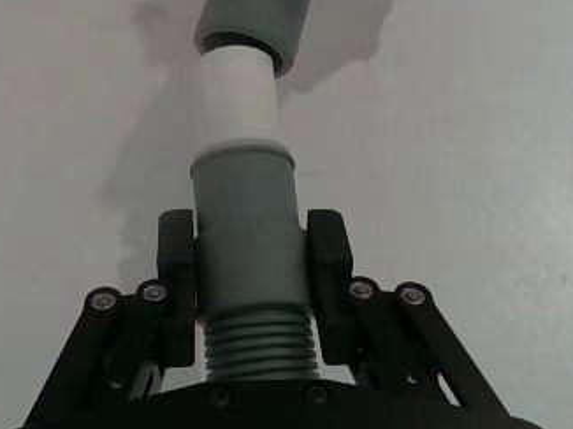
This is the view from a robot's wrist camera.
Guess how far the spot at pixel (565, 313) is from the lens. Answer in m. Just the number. 0.230
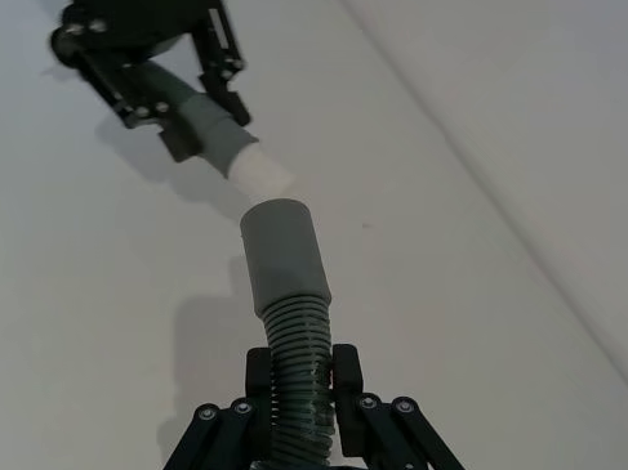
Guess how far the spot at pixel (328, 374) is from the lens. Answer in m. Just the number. 0.163
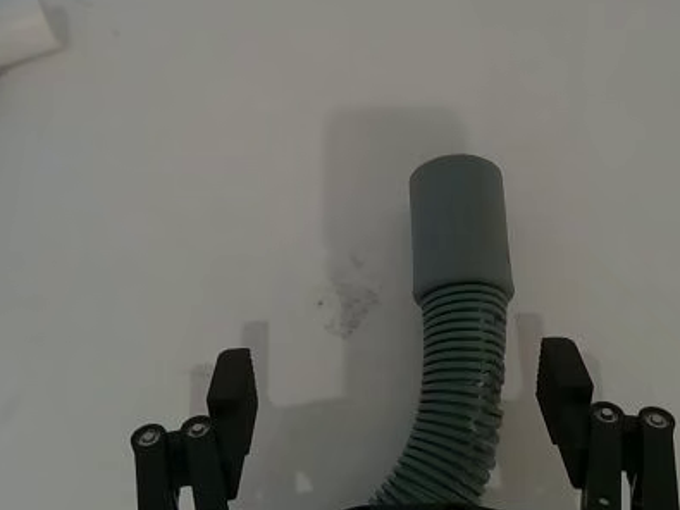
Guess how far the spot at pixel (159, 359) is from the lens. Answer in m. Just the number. 0.196
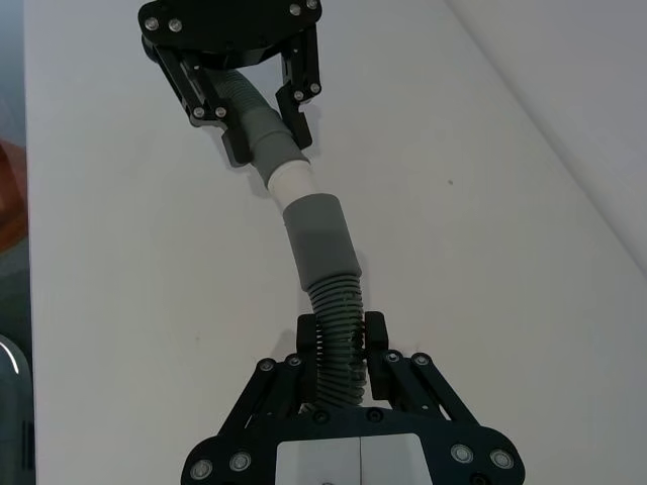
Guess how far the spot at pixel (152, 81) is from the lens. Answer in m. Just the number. 0.301
